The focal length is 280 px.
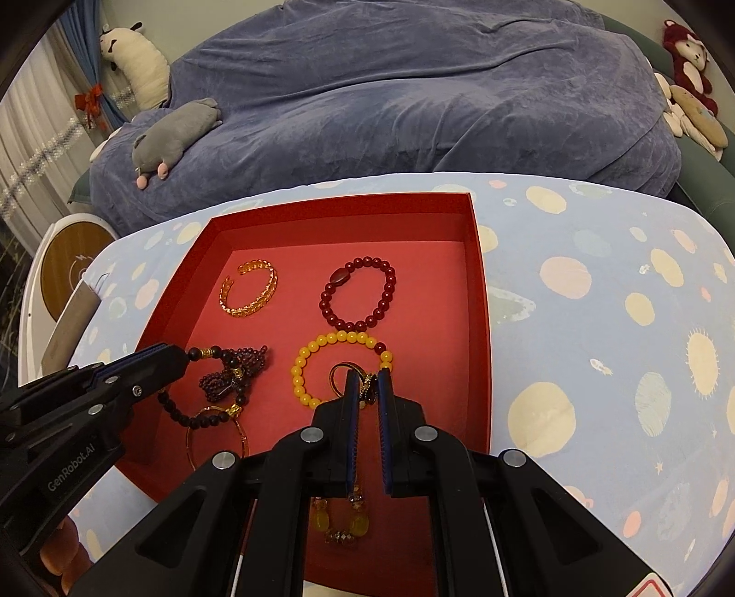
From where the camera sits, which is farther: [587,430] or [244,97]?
[244,97]

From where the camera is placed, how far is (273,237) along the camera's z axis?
26.2cm

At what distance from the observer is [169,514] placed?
0.040 meters

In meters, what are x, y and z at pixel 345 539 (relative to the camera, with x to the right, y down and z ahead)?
(-0.012, 0.131, 0.114)

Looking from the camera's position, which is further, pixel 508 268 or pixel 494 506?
pixel 508 268

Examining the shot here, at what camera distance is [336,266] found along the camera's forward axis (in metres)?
0.240

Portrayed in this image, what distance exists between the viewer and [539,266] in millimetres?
202

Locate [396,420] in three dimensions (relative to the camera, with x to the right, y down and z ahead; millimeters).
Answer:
(9, 39, 86)

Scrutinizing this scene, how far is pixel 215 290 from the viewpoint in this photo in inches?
10.09

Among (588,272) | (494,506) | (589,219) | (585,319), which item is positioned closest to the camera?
(494,506)

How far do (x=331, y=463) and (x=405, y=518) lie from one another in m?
0.095

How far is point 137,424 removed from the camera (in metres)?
0.156

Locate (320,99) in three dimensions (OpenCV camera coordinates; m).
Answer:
(-0.155, -0.651, 0.758)

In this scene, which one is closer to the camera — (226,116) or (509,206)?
(509,206)

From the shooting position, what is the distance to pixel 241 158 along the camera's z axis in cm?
70.6

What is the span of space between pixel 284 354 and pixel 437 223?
6.12 inches

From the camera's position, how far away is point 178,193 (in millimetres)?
771

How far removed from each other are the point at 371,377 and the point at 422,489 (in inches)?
4.16

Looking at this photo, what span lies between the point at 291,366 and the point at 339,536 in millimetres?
119

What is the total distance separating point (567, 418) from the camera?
13.3 centimetres

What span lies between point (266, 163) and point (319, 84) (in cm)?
47.1

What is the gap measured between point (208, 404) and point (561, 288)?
289 mm

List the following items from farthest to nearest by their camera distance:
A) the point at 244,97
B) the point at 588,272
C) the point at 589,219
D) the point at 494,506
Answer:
the point at 244,97
the point at 589,219
the point at 588,272
the point at 494,506
